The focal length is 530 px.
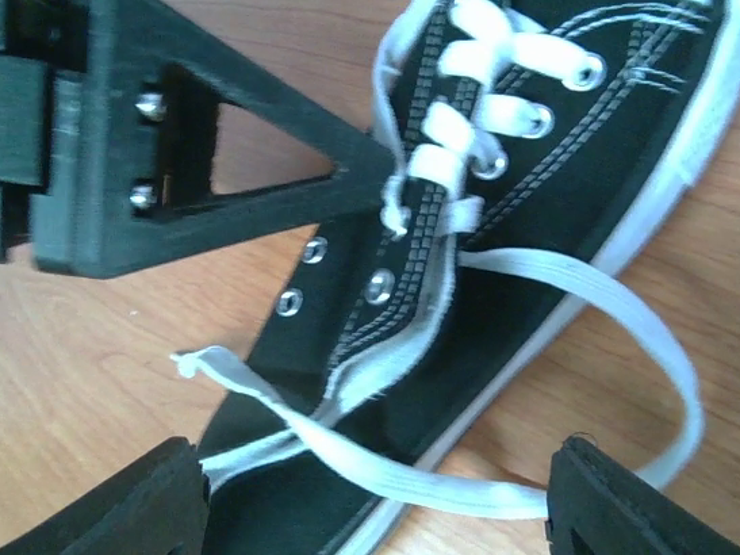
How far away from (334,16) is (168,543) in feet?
0.705

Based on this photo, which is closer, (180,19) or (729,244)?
(180,19)

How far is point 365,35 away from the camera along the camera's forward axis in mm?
218

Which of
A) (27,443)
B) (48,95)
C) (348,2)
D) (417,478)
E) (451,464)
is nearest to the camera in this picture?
(48,95)

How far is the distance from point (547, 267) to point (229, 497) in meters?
0.112

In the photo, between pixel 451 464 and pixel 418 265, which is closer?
pixel 418 265

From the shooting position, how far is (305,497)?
0.149 m

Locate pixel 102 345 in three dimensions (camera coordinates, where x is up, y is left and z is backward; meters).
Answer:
(-0.033, 0.129, -0.253)

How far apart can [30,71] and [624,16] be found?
138 mm

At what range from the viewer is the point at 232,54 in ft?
0.398

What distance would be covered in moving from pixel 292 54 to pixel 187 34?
129 mm

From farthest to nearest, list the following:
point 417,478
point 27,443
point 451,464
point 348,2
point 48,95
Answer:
point 27,443 → point 348,2 → point 451,464 → point 417,478 → point 48,95

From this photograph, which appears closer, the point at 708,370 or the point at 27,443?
the point at 708,370

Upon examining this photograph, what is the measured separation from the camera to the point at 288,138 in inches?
8.87

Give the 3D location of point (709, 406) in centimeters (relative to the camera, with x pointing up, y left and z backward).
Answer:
(-3.3, -8.6, -13.2)

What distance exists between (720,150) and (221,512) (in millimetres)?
176

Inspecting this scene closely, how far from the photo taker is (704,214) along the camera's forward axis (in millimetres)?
143

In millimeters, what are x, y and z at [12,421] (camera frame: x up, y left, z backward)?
(-75, 186, -273)

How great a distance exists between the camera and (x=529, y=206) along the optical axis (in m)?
0.139

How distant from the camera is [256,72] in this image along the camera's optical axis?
0.407 feet

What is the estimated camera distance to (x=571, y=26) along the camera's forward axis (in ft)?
0.441

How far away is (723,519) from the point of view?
12.6 centimetres

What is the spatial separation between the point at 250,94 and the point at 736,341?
0.443 ft
